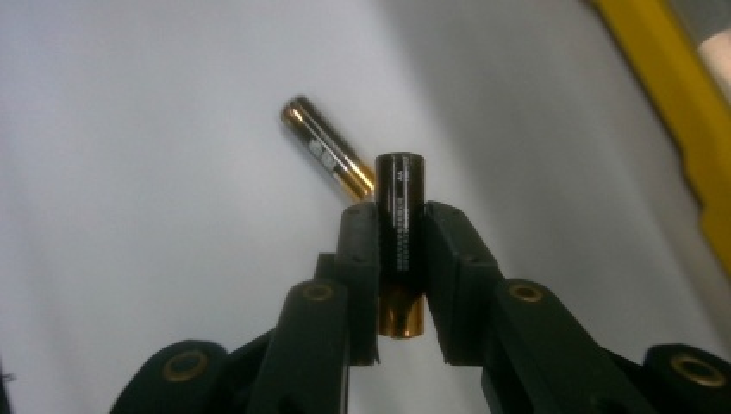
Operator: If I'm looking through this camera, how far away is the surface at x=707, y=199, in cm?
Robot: 15.3 centimetres
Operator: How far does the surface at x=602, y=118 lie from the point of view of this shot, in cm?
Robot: 16.6 centimetres
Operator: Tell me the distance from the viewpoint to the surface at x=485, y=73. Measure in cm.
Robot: 16.6 centimetres
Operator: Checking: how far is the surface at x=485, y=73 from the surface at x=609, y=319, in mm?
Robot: 116 millimetres
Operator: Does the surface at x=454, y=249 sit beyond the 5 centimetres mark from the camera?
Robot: yes
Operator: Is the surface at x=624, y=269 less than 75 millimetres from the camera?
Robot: no
